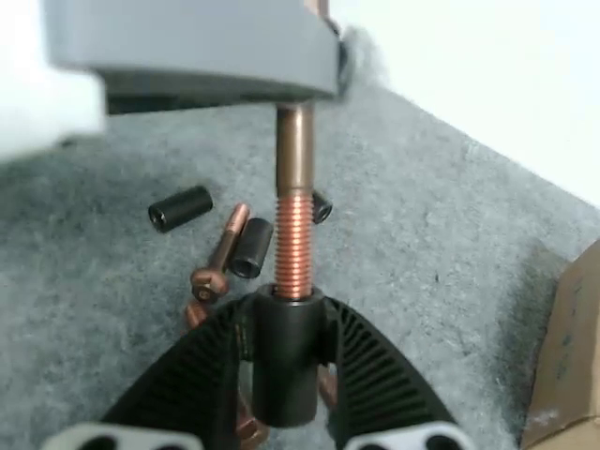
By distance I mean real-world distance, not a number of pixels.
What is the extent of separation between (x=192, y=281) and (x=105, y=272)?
1.79 inches

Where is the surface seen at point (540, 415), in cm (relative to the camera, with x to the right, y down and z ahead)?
(11.4, 9.5, 21.1)

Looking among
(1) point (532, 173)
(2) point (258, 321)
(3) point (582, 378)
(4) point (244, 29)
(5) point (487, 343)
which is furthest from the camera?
(1) point (532, 173)

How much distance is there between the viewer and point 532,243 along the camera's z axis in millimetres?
337

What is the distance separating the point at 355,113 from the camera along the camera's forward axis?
40.8 centimetres

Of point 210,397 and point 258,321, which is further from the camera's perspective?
point 258,321

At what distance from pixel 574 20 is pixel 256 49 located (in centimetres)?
39.4

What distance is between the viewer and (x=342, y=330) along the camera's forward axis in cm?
11.0

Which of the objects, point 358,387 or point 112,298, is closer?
point 358,387

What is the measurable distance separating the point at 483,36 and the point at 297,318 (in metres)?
0.383

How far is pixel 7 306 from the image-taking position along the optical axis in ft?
0.637

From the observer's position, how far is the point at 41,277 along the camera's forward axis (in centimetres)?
20.9

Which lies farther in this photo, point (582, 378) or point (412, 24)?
point (412, 24)

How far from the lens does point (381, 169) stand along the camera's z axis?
1.162ft

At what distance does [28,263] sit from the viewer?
0.212 meters

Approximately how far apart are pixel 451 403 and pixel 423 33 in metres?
0.349

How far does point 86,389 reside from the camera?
0.179 meters

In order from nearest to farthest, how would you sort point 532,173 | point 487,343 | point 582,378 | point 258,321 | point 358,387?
point 358,387 → point 258,321 → point 582,378 → point 487,343 → point 532,173

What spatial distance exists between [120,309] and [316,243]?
0.121 meters

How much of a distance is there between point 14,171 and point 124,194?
0.206 ft

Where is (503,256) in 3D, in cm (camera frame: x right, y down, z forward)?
(14.3, 2.3, 31.6)

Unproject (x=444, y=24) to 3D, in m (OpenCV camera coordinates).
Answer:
(0.128, -0.192, 0.407)

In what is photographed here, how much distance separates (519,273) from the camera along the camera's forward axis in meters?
0.307
